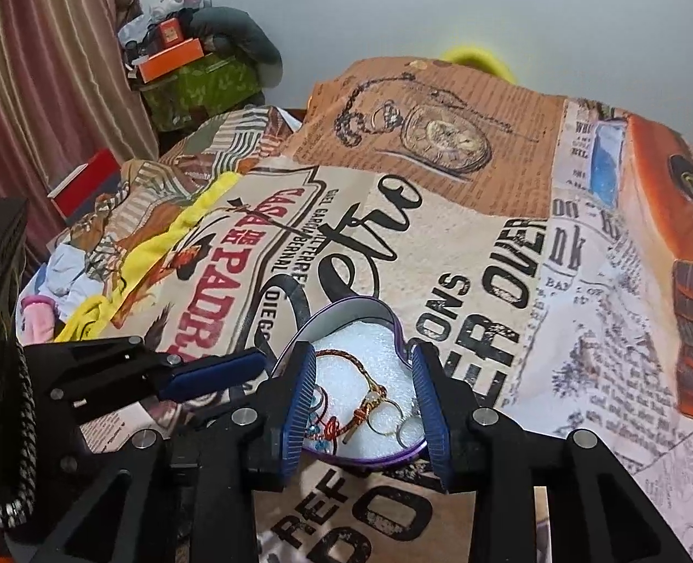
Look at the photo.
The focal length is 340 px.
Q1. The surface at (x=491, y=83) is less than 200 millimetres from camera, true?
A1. Nope

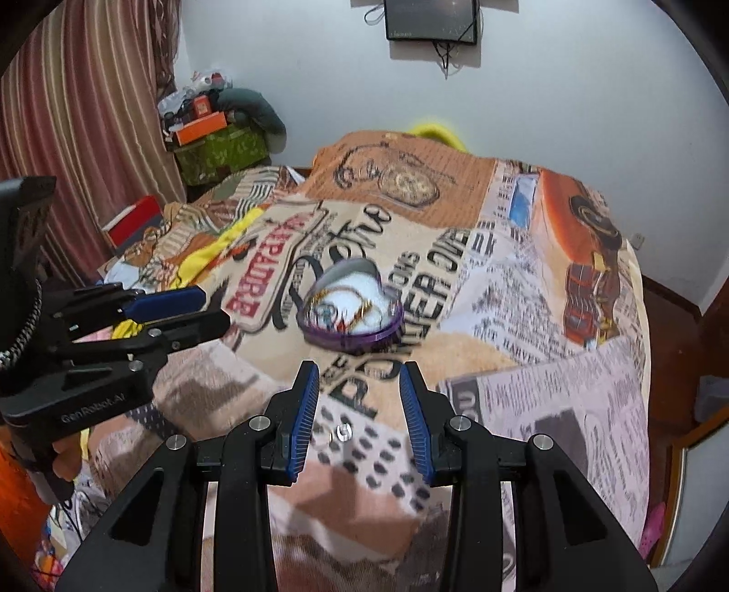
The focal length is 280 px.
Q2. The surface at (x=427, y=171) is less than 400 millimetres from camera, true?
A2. Nope

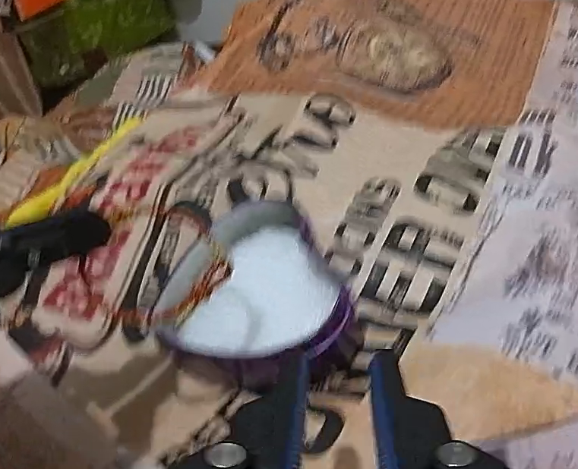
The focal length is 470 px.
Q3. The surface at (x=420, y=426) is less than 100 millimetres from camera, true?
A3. Yep

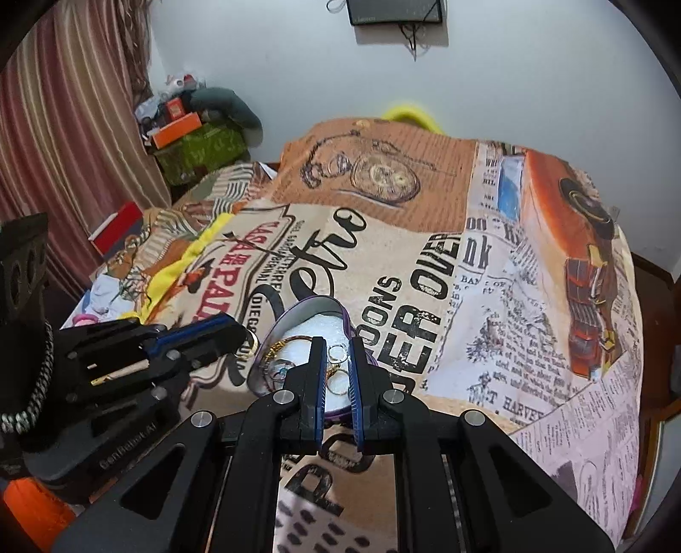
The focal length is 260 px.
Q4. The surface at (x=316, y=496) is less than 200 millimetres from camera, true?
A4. Yep

